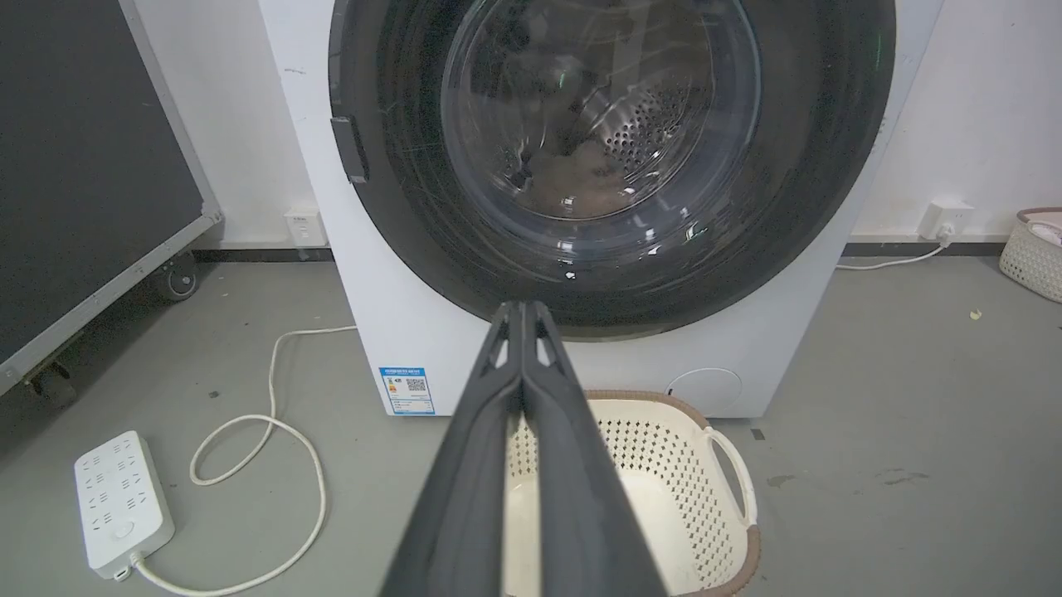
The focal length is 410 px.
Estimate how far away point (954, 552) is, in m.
0.497
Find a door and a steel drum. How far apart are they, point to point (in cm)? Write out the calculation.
Door: at (398, 216), depth ≈ 43.4 cm
Steel drum: at (639, 133), depth ≈ 44.2 cm
Offset across the image ≈ 27.6 cm
Depth offset = 44.2 - 43.4 = 0.8 cm
Distance = √(offset across the image² + depth offset²) = √(27.6² + 0.8²) = 27.6 cm
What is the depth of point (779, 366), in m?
0.584
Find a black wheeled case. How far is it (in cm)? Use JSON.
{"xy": [84, 167], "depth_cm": 72.5}
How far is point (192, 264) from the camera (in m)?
1.071
